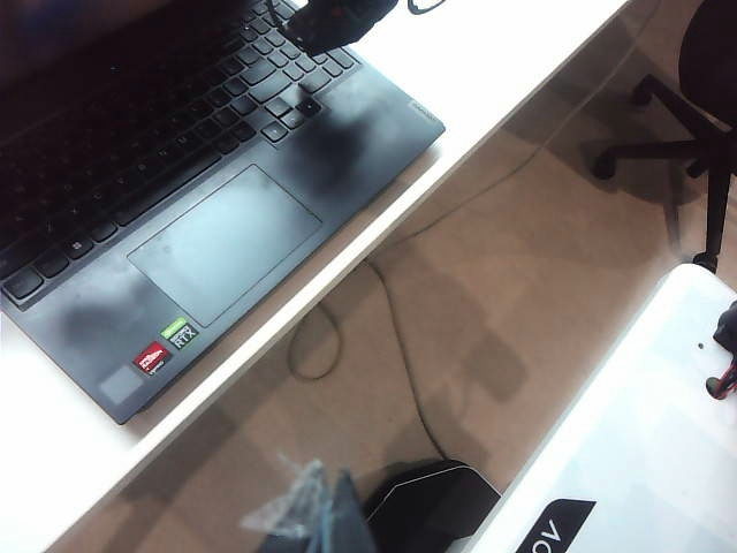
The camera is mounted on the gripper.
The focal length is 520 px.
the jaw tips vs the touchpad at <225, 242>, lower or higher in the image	lower
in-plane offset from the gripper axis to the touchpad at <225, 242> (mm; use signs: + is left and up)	(106, -84)
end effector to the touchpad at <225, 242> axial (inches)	11.1
